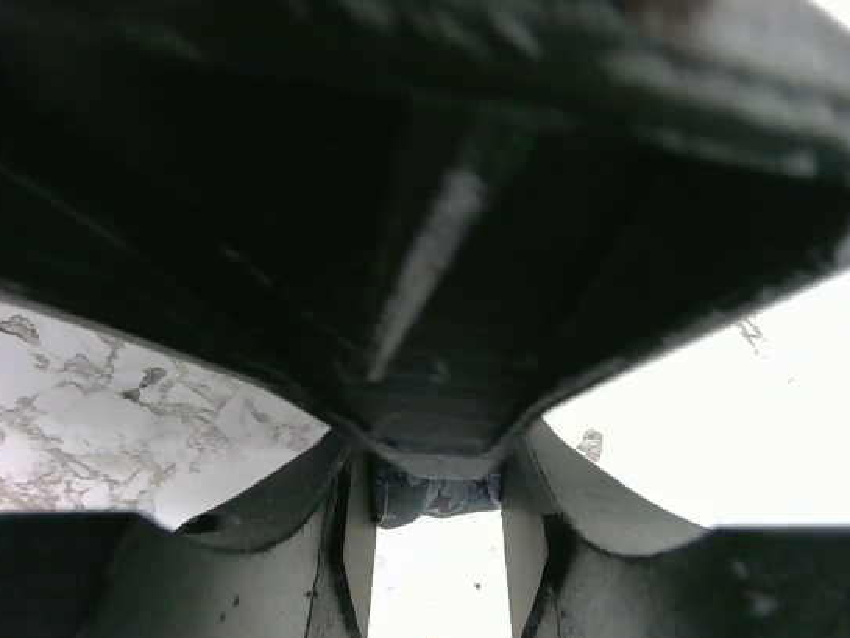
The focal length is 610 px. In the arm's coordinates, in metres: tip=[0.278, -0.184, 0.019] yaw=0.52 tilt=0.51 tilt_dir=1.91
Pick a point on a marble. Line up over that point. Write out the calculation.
Marble: pixel (66, 417)
Going straight down, the gripper lands at: (435, 377)
Offset right in the image ≈ -0.093 m
Offset up in the image ≈ -0.004 m
Image right, in the arm's axes = (cos(yaw), sin(yaw)) = (cos(0.52), sin(0.52)) = (0.868, 0.497)
Image up, in the arm's axes = (-sin(yaw), cos(yaw)) = (-0.497, 0.868)
Move = offset right × image right + offset up × image up = -0.093 × (0.868, 0.497) + (-0.004) × (-0.497, 0.868) = (-0.079, -0.050) m
Target = tip + move = (0.278, -0.184) + (-0.079, -0.050) = (0.199, -0.234) m
Length of the move = √((-0.079)² + (-0.050)²) = 0.093 m
Lined up to begin with (within 0.02 m)? 0.093 ≥ 0.02, so no
